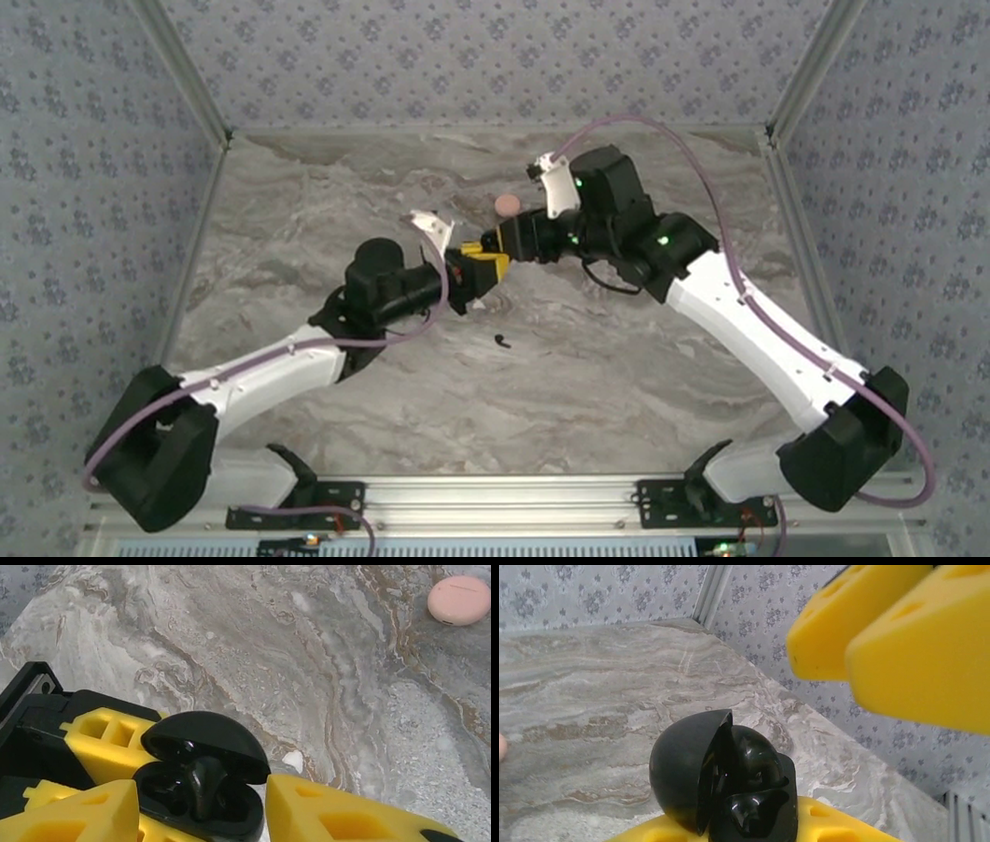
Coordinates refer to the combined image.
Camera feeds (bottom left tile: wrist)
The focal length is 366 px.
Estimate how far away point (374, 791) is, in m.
0.314
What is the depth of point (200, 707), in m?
0.418
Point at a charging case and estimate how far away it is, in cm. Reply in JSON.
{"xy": [210, 805], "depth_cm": 12.0}
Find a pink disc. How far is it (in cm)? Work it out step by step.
Position in the image: (459, 599)
Edge pixels: (459, 575), (459, 626)
Apparent size = 626 - 575 = 51 px
Physical size: about 4.9 cm
Depth = focal length * physical size / apparent size = 366 * 4.9 / 51 = 35.2 cm
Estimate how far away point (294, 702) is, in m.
0.376
